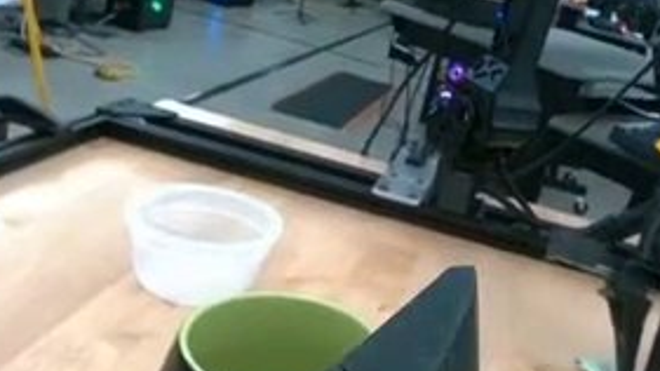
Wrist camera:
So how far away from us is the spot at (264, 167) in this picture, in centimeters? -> Approx. 80.3 cm.
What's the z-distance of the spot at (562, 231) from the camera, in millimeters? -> Approx. 755 mm.
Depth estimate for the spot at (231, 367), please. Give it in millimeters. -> Approx. 359 mm.
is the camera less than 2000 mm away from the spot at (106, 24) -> No.
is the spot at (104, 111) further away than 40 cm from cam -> Yes.
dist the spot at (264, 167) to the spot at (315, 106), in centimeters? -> Approx. 278.3 cm.
